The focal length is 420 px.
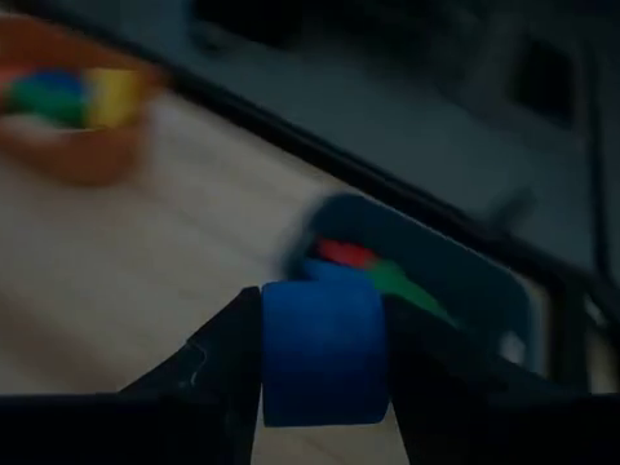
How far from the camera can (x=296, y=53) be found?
2.361 m

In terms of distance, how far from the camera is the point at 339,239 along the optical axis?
11.99 inches

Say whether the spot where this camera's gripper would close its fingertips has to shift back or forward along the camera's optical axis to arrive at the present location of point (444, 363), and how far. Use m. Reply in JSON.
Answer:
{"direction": "back", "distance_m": 0.039}

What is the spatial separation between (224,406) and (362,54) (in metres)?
2.717

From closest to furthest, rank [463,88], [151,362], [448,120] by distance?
[151,362], [448,120], [463,88]

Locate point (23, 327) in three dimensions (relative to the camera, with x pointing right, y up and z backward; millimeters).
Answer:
(-166, -55, -232)

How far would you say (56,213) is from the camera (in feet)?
0.948

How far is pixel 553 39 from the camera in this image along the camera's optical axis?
2.593 m

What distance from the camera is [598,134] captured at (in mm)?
2460

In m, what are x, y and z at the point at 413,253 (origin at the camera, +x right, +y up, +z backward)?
(0.074, -0.015, -0.306)

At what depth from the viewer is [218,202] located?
33.8 cm

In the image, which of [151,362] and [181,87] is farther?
[181,87]

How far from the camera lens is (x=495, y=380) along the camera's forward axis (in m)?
0.063

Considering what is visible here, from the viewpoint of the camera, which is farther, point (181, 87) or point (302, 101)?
point (302, 101)

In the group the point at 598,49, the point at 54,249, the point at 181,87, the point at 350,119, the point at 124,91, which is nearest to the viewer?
the point at 54,249

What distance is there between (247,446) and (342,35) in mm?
2874

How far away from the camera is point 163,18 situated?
227.5cm

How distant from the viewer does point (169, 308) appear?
0.266m

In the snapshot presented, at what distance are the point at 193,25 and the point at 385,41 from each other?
1214 mm

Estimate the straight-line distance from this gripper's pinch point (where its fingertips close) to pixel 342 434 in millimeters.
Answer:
167

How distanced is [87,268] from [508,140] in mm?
2371

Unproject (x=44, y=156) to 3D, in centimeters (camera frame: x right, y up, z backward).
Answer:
(-19.3, 5.5, -29.3)

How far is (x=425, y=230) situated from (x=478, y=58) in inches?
102.66

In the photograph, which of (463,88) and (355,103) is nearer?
(355,103)

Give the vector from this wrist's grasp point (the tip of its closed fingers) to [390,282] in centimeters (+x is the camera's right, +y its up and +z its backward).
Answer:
(5.1, -1.5, -18.2)

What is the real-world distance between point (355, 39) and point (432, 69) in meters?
0.513

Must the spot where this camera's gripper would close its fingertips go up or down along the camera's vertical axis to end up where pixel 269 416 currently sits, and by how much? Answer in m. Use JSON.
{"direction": "down", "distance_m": 0.024}
